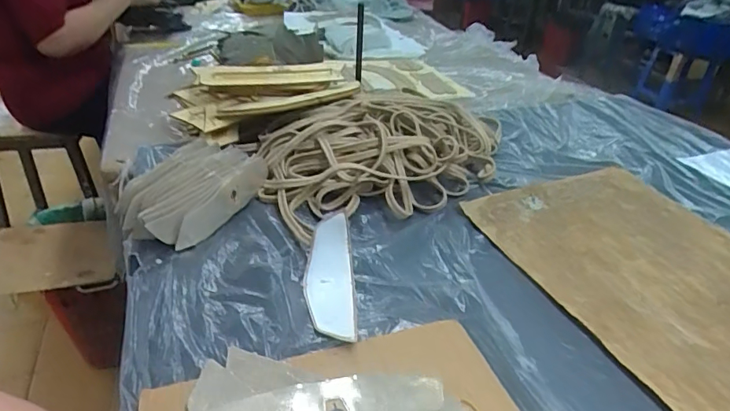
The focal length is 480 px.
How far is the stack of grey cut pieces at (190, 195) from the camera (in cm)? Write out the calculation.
Edge pixels: (123, 240), (250, 156)
Actual size ≈ 19.2 cm
Size in pixels = √((250 - 123)² + (240 - 156)²) = 152 px
Distance from the camera = focal length × actual size / size in pixels = 480 × 19.2 / 152 = 60.6 cm
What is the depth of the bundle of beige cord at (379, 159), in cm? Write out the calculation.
Edge pixels: (258, 191), (498, 122)
Actual size ≈ 35.7 cm
Size in pixels = √((498 - 258)² + (191 - 122)²) = 250 px
Distance from the camera = focal length × actual size / size in pixels = 480 × 35.7 / 250 = 68.5 cm
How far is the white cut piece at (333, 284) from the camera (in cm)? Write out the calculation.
Edge pixels: (329, 214), (342, 341)
Actual size ≈ 13.0 cm
Size in pixels = √((342 - 329)² + (341 - 214)²) = 128 px
Distance from the camera = focal length × actual size / size in pixels = 480 × 13.0 / 128 = 48.8 cm
